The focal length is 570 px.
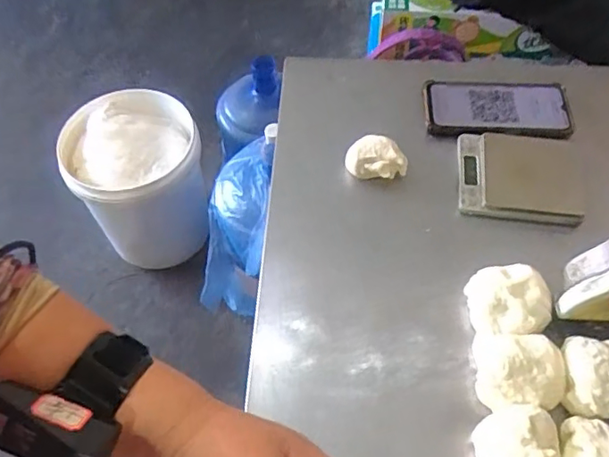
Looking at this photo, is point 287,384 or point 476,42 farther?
point 476,42

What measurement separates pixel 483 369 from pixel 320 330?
0.481ft

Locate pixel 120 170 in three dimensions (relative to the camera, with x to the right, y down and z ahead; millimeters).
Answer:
(-392, -123, 1214)

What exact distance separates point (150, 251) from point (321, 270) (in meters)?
1.00

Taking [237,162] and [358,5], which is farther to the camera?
[358,5]

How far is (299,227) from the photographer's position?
23.78 inches

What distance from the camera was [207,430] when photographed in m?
0.33

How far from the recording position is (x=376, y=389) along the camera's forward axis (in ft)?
1.65

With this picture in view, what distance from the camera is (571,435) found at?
0.45 metres

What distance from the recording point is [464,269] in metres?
0.56

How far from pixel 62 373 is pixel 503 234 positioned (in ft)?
1.43

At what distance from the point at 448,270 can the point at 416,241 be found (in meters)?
0.05

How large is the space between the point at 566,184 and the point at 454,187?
118mm

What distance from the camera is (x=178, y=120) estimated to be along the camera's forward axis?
1.31 metres

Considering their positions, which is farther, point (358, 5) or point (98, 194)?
point (358, 5)

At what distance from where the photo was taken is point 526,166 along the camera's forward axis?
0.62 m

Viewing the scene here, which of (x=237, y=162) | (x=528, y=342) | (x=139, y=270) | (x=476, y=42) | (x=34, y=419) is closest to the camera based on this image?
(x=34, y=419)

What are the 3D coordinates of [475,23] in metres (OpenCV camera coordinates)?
(0.300, -0.360, 0.998)

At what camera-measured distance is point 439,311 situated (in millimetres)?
534

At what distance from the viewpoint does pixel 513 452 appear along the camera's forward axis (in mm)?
435

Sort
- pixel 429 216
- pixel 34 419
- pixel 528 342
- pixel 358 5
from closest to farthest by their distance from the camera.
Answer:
pixel 34 419
pixel 528 342
pixel 429 216
pixel 358 5

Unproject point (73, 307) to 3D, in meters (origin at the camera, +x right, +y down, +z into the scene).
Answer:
(-0.145, 0.050, 0.356)

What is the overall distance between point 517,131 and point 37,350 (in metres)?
0.55
